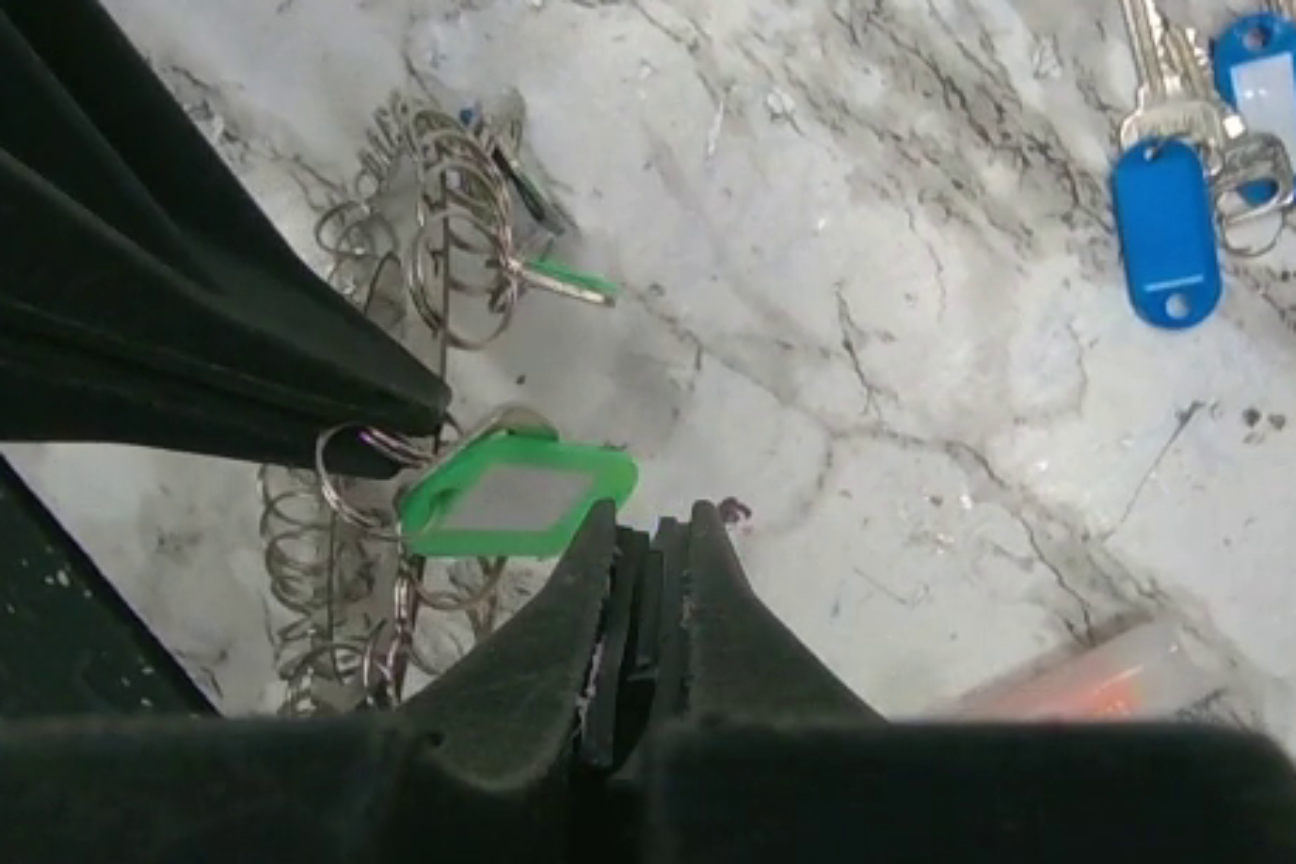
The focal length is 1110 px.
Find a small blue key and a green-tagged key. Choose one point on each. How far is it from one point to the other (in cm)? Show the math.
Small blue key: at (1167, 252), depth ≈ 27.7 cm
Green-tagged key: at (515, 492), depth ≈ 16.5 cm
Gap across the image ≈ 15.1 cm
Depth gap = 27.7 - 16.5 = 11.2 cm
Straight-line distance = √(gap across the image² + depth gap²) = √(15.1² + 11.2²) = 18.8 cm
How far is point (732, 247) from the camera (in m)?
0.28
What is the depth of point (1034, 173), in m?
0.28
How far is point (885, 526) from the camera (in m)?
0.29
